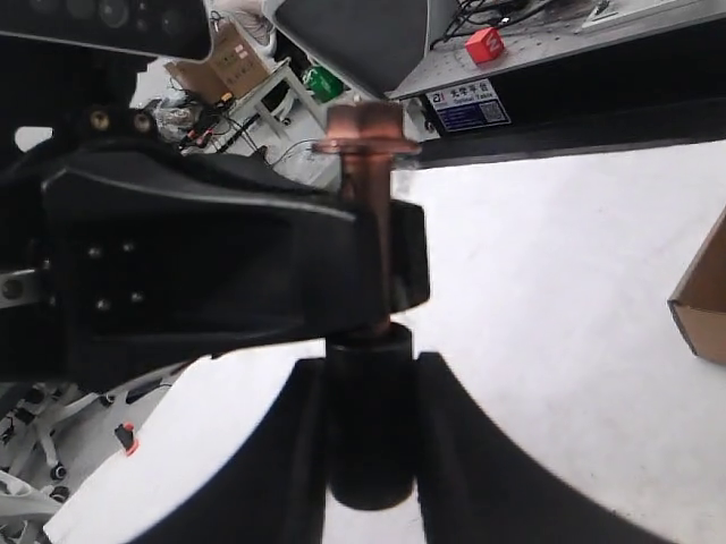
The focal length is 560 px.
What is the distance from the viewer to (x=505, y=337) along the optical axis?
0.435 metres

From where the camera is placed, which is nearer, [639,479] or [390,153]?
[390,153]

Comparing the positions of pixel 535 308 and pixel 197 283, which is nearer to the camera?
pixel 197 283

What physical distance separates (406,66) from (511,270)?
100.9cm

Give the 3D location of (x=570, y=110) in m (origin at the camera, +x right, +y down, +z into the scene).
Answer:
(0.245, -0.167, 0.678)

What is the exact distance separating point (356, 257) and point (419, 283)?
0.75 inches

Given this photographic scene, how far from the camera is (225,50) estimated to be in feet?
8.476

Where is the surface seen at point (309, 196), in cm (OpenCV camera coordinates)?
(-1.1, -1.0, 10.7)

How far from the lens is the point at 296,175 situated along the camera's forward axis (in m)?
2.859

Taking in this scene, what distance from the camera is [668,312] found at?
0.363 meters

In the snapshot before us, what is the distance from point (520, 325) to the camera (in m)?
0.434

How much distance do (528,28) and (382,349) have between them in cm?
74.3

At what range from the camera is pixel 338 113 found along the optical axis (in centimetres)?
10.1

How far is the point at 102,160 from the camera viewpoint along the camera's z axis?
0.126 meters

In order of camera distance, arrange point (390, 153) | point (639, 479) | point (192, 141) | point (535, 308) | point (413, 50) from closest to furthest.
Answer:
point (390, 153) → point (639, 479) → point (535, 308) → point (413, 50) → point (192, 141)

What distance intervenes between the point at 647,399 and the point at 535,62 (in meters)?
0.456

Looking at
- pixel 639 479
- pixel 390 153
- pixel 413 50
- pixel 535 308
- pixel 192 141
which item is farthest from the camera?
pixel 192 141

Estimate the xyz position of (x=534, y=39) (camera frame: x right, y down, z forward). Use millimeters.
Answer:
(211, -264, 708)

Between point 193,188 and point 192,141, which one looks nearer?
point 193,188

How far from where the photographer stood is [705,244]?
1.072 feet

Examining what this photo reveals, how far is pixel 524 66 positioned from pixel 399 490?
65.8 centimetres

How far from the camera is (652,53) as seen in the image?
566 mm

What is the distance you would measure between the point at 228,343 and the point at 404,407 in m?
0.039
